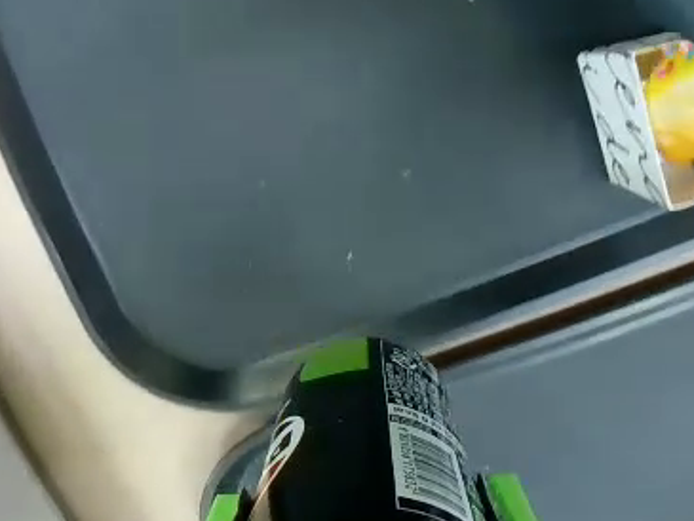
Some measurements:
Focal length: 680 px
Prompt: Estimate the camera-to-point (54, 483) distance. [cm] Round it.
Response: About 30 cm

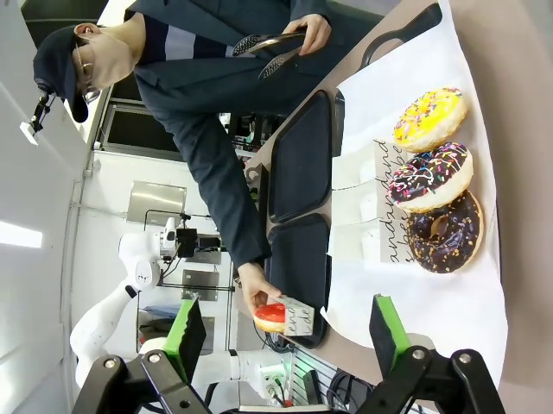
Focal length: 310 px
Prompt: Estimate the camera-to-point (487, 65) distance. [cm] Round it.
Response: About 25 cm

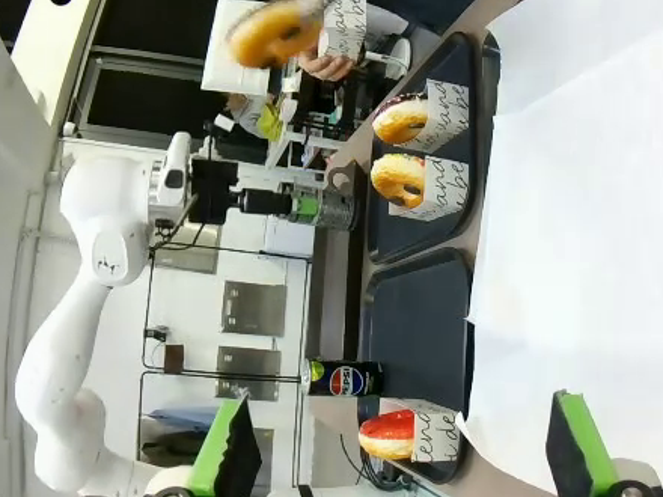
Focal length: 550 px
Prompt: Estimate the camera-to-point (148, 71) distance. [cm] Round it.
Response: About 365 cm

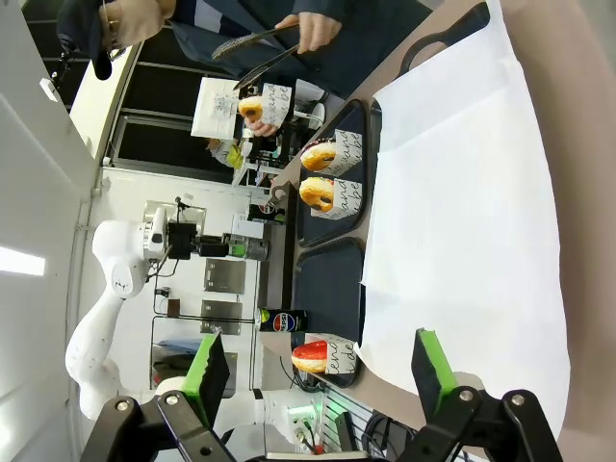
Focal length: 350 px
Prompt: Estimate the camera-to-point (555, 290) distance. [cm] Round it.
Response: About 23 cm

